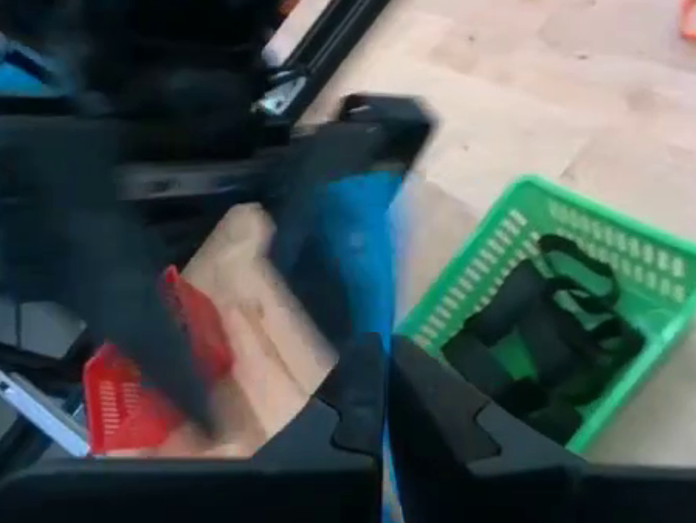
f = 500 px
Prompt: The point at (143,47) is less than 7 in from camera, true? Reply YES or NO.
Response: YES

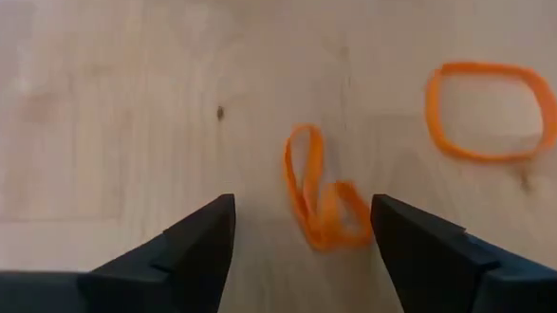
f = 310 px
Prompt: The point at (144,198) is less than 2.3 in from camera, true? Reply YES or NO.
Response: NO

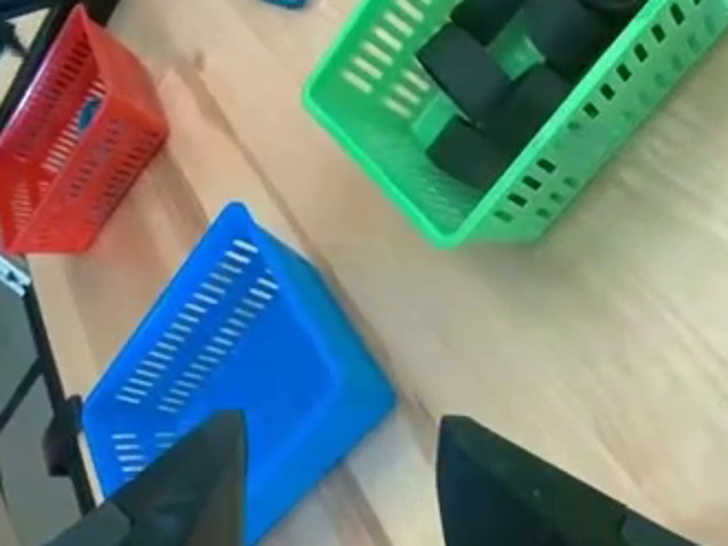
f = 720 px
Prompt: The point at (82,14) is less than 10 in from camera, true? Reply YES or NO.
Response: NO

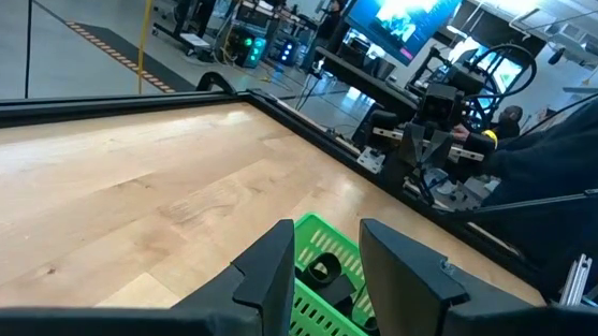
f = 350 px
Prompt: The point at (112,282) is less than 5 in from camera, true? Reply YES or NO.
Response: NO

